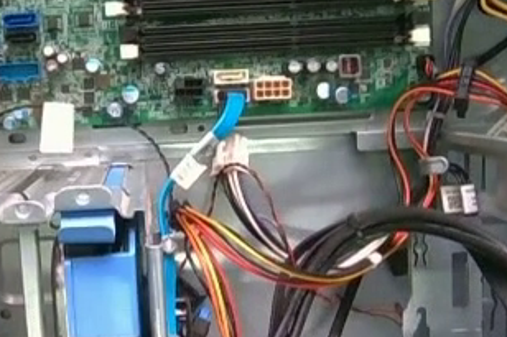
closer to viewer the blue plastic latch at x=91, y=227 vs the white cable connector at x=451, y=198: blue plastic latch
